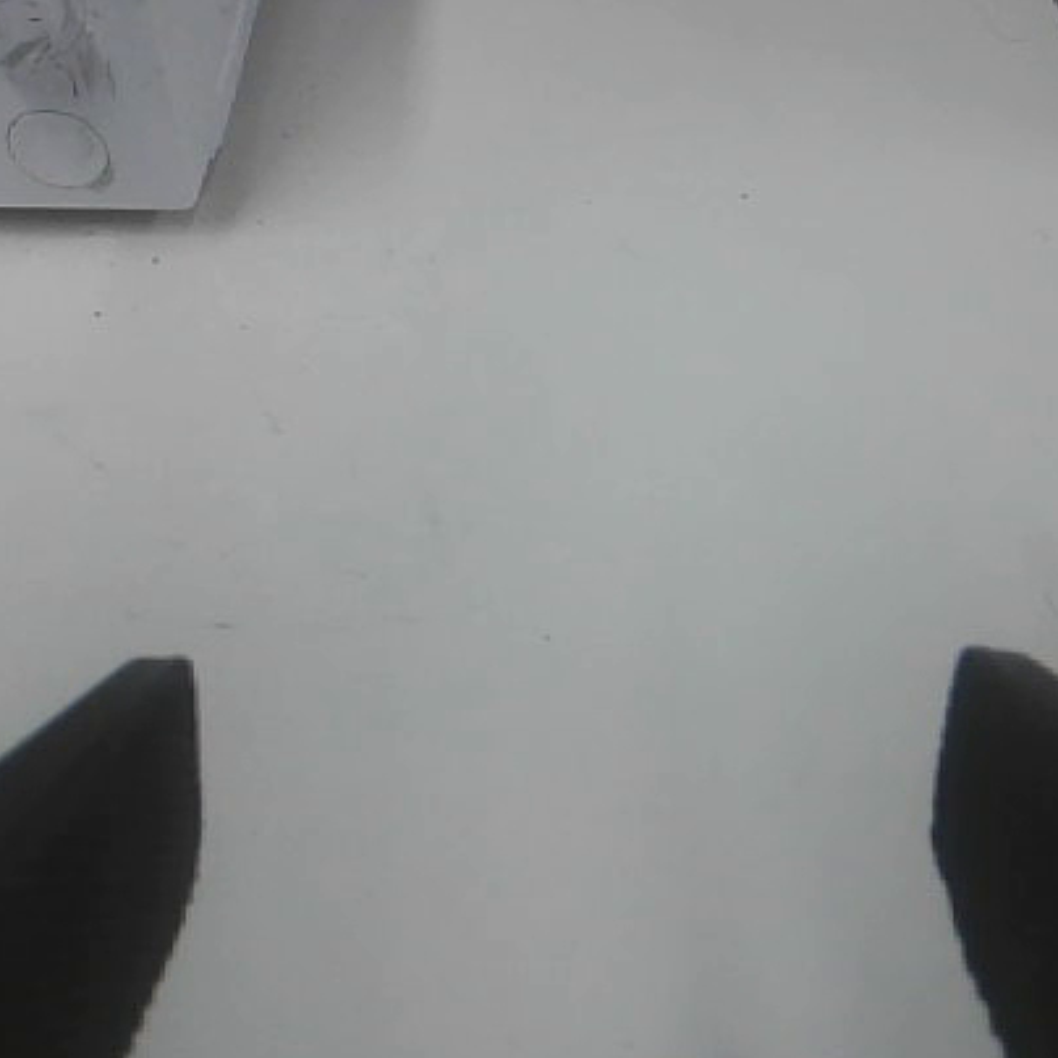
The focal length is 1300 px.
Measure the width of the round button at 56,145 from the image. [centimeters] 3.6
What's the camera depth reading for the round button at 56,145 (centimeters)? 48.9
